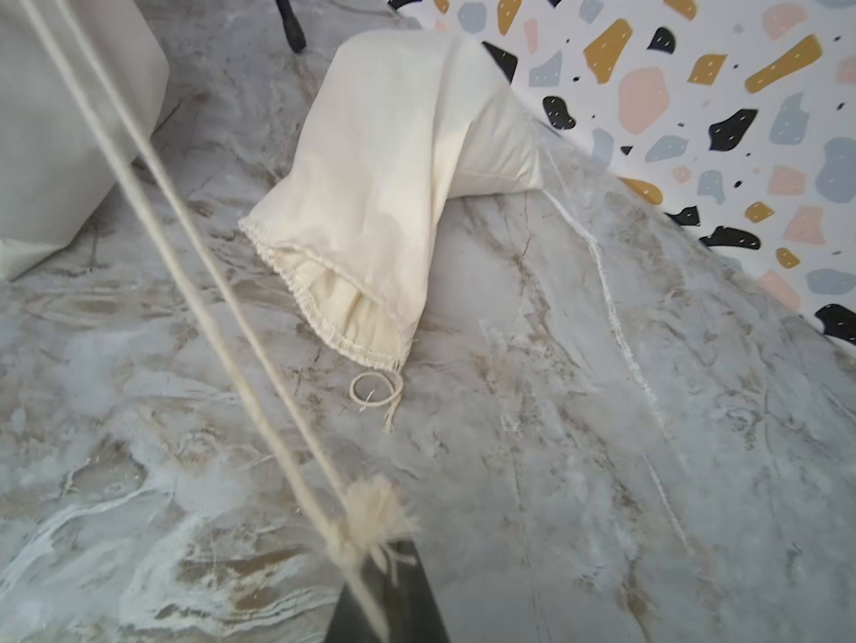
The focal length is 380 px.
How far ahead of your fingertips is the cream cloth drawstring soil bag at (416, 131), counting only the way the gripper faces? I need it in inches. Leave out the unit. 9.2
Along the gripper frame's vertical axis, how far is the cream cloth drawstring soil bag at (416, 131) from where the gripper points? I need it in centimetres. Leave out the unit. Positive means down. -9.0
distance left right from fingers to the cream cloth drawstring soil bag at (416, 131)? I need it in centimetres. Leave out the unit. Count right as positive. 1.8
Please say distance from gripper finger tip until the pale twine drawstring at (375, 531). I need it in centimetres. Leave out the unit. 1.0
